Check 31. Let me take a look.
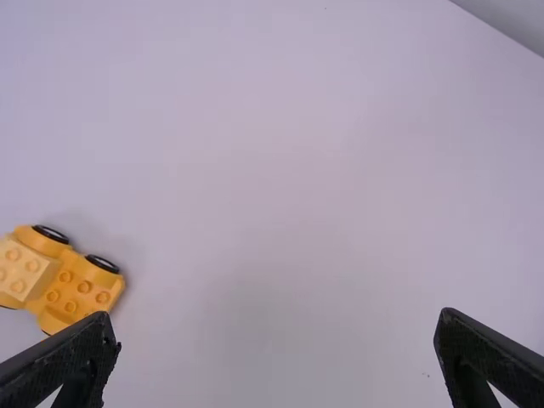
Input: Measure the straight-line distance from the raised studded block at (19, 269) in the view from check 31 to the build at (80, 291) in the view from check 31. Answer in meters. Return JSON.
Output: {"result_m": 0.042}
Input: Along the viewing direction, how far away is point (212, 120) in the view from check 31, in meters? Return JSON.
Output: {"result_m": 0.303}
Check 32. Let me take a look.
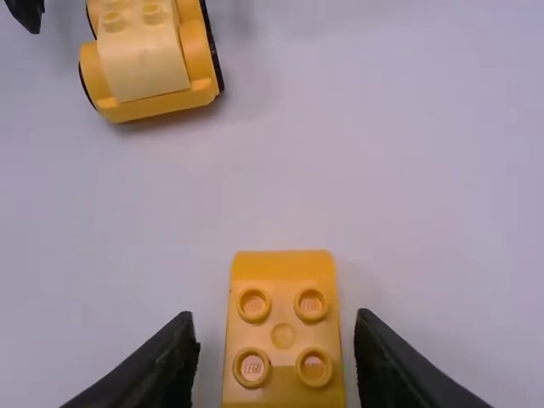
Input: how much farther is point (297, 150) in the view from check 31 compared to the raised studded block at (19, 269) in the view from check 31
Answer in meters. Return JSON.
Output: {"result_m": 0.075}
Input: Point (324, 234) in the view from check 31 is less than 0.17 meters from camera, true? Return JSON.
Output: {"result": false}
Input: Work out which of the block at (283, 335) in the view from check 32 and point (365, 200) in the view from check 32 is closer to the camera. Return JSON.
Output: {"result": "block at (283, 335) in the view from check 32"}
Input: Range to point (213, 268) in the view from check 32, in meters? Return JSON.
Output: {"result_m": 0.123}
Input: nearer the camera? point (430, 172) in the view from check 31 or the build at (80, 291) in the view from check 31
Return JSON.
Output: {"result": "build at (80, 291) in the view from check 31"}
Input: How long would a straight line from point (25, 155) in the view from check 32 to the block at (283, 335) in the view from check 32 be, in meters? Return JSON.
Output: {"result_m": 0.150}
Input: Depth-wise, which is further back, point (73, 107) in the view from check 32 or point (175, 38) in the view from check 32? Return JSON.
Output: {"result": "point (73, 107) in the view from check 32"}
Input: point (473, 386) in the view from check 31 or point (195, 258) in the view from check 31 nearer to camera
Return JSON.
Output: {"result": "point (473, 386) in the view from check 31"}
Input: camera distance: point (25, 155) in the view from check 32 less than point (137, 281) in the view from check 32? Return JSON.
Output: {"result": false}
